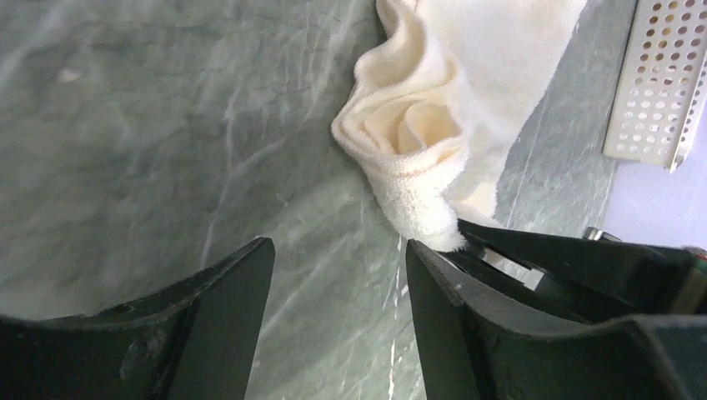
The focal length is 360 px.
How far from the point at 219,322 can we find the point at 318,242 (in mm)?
100

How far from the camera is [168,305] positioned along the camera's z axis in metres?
0.077

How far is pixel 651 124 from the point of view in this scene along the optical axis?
47.6 cm

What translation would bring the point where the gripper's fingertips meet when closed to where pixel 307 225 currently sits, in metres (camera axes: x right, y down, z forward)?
(-0.016, -0.006, 0.030)

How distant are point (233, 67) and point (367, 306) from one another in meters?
0.159

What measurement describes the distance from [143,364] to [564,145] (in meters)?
0.460

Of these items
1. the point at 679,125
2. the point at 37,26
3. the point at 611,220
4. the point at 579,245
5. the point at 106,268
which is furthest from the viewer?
the point at 611,220

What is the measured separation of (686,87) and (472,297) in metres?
0.556

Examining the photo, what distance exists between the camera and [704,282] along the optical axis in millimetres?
126

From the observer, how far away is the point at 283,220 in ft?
0.553

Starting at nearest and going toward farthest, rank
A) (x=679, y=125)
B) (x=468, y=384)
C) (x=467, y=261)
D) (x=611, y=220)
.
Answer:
(x=468, y=384) → (x=467, y=261) → (x=679, y=125) → (x=611, y=220)

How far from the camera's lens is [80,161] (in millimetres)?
111

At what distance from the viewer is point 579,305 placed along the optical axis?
150 mm

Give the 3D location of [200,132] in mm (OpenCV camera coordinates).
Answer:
(-57, -26, 134)

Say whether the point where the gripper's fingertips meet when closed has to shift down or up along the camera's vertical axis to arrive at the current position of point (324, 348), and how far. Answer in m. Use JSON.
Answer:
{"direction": "down", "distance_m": 0.069}

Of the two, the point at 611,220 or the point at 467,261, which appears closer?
the point at 467,261

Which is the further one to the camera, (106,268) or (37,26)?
(106,268)

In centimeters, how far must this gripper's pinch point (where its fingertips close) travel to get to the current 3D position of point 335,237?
4.6

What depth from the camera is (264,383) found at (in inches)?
7.28

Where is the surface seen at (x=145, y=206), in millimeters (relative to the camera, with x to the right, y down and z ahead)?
(-73, 1, 127)

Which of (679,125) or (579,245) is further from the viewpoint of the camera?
(679,125)

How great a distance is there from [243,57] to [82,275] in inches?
3.75

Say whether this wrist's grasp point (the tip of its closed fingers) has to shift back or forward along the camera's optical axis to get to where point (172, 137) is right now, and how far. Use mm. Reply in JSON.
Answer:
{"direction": "back", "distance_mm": 22}

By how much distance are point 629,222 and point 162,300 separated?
0.831 metres

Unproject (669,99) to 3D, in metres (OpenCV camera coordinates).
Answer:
(0.408, -0.132, 0.458)

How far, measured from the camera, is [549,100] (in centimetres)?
34.8

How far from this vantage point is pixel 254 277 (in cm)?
12.0
